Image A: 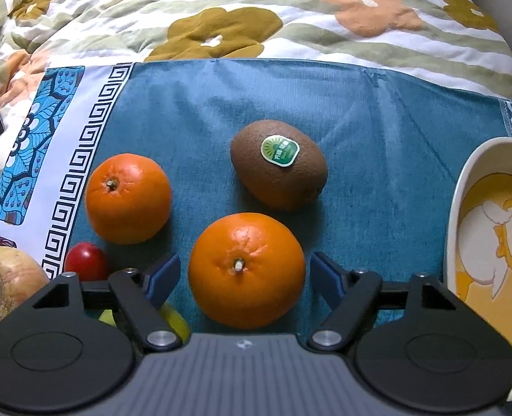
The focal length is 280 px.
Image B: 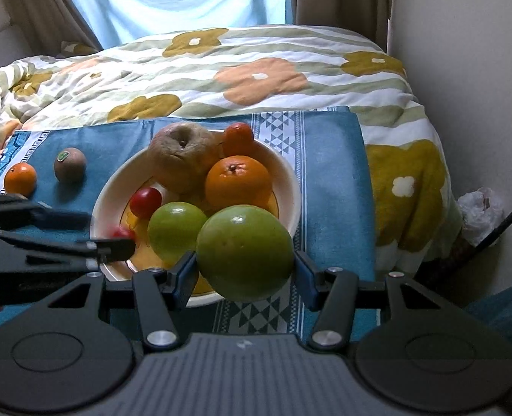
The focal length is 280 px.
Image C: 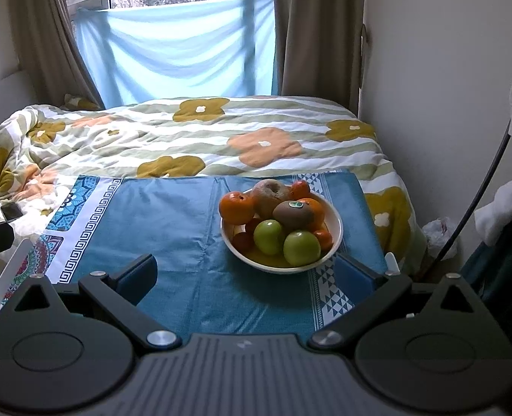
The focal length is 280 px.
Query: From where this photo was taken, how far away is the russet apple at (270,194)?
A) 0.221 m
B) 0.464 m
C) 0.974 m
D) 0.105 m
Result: B
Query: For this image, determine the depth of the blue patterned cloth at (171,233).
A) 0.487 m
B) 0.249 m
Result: A
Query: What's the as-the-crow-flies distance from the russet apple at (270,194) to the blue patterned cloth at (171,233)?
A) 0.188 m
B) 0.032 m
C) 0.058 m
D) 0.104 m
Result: A
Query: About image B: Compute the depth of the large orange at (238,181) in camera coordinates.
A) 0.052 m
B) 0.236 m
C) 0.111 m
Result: B
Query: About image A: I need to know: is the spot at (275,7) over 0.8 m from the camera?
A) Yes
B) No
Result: B
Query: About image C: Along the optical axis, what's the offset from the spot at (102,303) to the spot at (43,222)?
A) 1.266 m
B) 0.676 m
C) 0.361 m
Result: B
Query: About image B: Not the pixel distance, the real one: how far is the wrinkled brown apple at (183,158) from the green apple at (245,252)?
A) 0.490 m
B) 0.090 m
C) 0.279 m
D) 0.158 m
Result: D
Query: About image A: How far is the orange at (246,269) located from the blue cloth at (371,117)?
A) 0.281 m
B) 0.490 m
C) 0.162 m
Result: C
